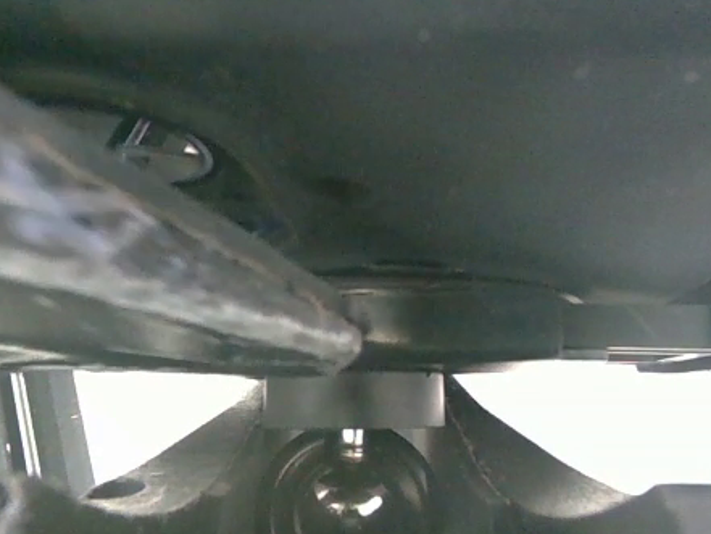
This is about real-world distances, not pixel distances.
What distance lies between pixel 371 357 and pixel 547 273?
2.4 cm

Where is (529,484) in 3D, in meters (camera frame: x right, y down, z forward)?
(0.022, 0.027, 0.077)

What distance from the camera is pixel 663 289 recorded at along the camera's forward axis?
76mm

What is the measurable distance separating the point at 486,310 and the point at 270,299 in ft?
0.11

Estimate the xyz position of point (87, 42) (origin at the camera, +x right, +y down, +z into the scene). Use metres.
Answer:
(-0.019, -0.016, 0.044)

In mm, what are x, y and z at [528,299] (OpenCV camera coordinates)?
(22, 4, 79)

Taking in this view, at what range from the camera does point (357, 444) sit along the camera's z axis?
3.54 inches

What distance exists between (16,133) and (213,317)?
0.02m

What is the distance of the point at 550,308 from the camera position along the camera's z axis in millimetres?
79

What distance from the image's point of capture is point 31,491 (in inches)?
1.36

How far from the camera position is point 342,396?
9.2 cm

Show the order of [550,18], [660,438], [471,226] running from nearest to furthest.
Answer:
[550,18], [471,226], [660,438]

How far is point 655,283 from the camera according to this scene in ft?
0.25

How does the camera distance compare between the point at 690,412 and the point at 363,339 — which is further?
the point at 690,412

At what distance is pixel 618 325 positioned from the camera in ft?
0.27

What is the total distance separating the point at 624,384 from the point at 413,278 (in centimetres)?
20.7

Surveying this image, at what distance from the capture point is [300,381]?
0.10m

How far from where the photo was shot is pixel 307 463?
8.4cm

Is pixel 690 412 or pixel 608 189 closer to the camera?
pixel 608 189

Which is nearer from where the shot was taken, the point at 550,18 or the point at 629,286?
the point at 550,18

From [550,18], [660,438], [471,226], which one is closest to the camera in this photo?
[550,18]
